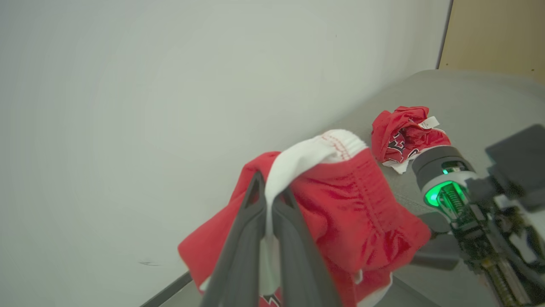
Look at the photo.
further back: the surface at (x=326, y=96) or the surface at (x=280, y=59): The surface at (x=326, y=96).
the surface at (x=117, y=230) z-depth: 451 mm.
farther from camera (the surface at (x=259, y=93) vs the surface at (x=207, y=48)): The surface at (x=259, y=93).
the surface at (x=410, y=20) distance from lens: 1010 mm.
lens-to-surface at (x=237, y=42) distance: 483 mm.
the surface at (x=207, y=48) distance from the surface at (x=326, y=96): 480 mm.
